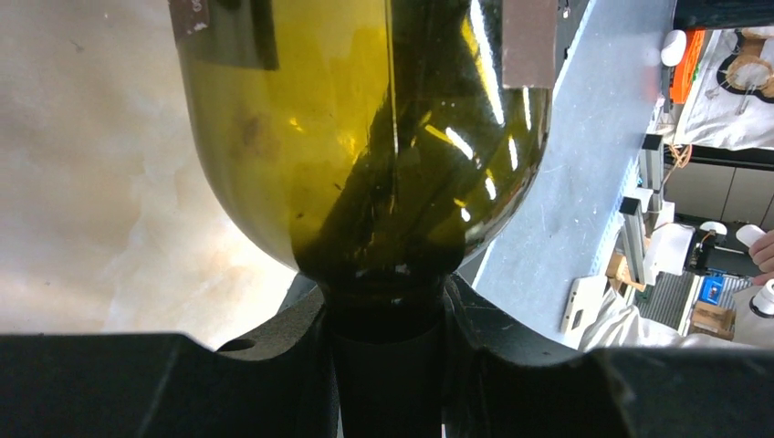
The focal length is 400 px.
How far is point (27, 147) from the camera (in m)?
0.103
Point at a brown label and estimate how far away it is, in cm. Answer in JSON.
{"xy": [189, 23], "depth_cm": 5.9}
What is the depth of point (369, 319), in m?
0.085
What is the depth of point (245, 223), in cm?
7.1
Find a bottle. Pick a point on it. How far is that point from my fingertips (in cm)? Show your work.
Where the fingertips would meet: pixel (393, 270), depth ≈ 14.9 cm
Bottle: pixel (371, 143), depth ≈ 6.0 cm
Ahead = object depth - fingertip depth = 6.0 - 14.9 = -8.9 cm
Right of the fingertips ≈ -0.3 cm
Down from the fingertips ≈ -3.1 cm
Total distance = sqrt(ahead^2 + right^2 + down^2) = sqrt((-8.9)^2 + (-0.3)^2 + (-3.1)^2) = 9.4 cm
